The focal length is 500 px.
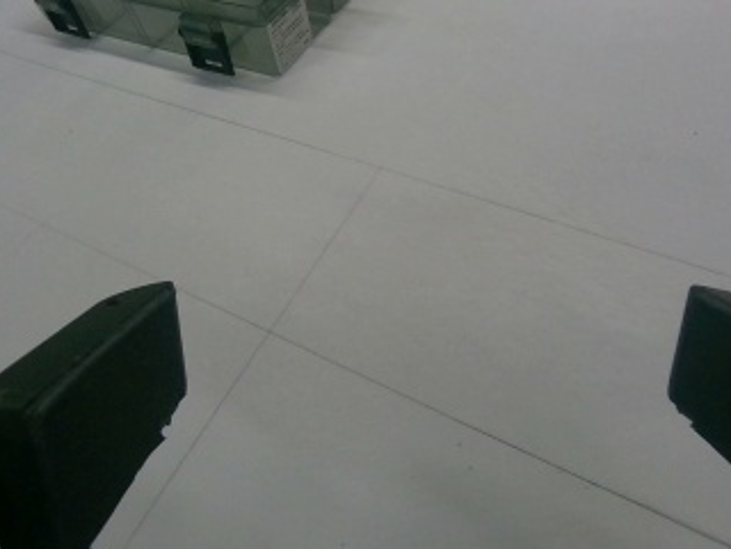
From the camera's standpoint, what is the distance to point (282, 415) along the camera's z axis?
0.175 meters

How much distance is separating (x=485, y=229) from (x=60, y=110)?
25.0cm

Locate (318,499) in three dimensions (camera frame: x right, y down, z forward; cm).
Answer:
(-1.5, 7.2, 15.9)

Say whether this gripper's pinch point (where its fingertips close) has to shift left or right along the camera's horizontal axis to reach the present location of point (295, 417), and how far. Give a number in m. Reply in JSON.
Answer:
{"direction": "left", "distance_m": 0.036}

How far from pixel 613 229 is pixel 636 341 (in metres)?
0.050

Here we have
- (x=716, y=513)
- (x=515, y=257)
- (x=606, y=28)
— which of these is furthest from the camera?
(x=606, y=28)

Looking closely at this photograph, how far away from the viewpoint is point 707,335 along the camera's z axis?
8.1 cm

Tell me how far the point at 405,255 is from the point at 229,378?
0.084m

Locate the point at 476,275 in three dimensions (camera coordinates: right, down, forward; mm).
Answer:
(44, 0, 196)

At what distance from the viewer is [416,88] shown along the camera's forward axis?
0.853 feet

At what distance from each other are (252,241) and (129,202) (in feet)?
0.232

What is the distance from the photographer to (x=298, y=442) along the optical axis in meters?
0.169

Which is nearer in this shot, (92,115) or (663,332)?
(663,332)

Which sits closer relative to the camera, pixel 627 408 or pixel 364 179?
pixel 627 408

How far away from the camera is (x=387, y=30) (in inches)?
11.46

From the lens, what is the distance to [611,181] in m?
0.213

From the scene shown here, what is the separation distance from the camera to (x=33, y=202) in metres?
0.249

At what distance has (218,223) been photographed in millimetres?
227

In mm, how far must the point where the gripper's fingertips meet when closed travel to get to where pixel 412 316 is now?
78

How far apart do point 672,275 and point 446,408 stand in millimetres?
101

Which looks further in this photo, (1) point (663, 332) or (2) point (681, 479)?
(1) point (663, 332)

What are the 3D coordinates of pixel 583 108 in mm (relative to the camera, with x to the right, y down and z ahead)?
(106, -81, 238)

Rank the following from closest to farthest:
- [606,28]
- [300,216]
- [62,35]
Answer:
[300,216], [606,28], [62,35]

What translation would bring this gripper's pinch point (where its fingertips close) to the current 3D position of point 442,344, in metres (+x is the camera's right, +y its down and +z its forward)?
(0.016, 0.019, 0.070)

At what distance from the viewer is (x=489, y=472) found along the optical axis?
0.515 feet

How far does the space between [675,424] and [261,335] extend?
14.7 cm

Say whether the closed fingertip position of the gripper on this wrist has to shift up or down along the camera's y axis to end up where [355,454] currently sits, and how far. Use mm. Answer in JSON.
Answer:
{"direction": "down", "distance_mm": 53}
